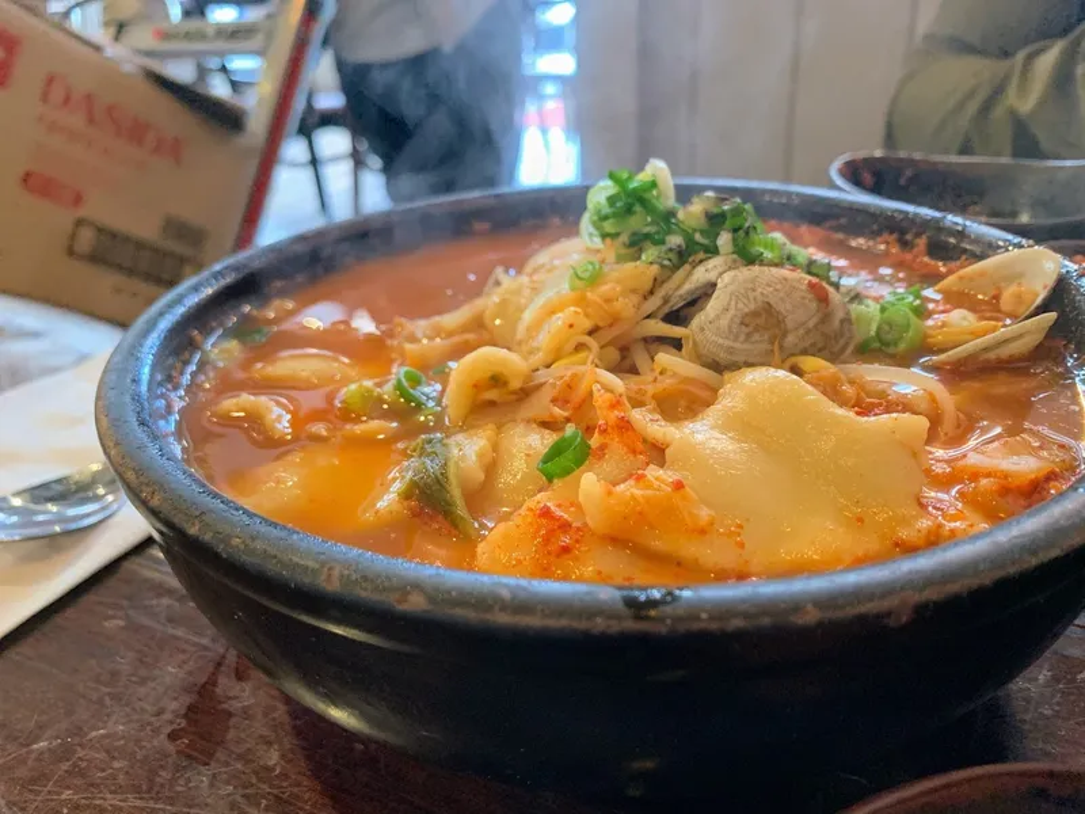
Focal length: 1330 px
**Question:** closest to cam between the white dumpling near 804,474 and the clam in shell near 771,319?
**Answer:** The white dumpling

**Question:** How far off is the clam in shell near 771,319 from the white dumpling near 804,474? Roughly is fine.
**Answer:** 6 cm

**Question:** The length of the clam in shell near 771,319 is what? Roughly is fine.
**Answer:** 4 cm

